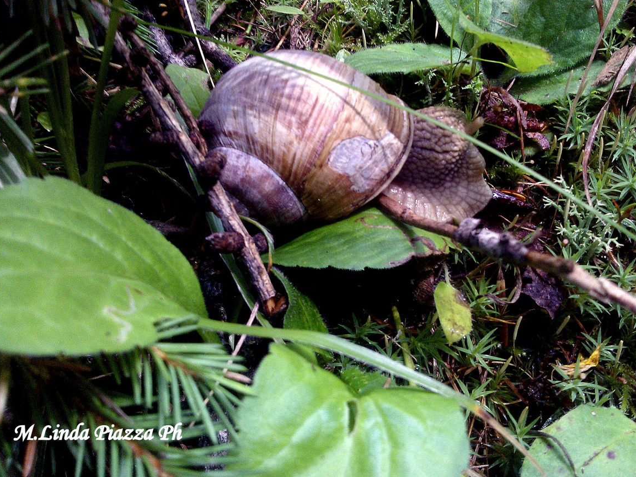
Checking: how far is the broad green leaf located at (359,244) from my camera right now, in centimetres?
Approximately 11.6 centimetres.
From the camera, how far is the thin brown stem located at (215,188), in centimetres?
Somewhere near 10.7 centimetres.
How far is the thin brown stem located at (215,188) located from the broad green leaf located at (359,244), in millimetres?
Best guess: 31 millimetres.
